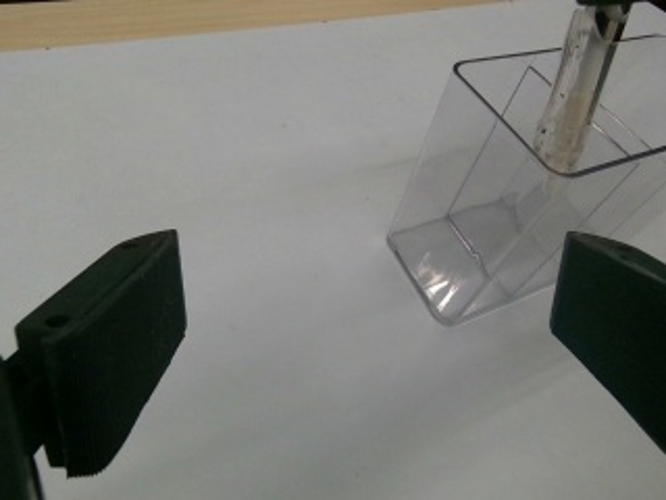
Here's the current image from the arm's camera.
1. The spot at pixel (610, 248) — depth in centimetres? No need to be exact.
9cm
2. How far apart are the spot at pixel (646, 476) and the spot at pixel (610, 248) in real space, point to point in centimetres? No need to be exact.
16cm
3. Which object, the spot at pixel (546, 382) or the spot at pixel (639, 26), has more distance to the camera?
The spot at pixel (639, 26)
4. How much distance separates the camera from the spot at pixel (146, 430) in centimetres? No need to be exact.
17cm
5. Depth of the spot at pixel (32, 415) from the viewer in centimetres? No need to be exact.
6cm
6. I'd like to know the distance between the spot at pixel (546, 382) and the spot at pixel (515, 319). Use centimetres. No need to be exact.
3cm
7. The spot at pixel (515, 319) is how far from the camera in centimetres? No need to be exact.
22cm
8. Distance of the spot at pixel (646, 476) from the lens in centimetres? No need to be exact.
19cm
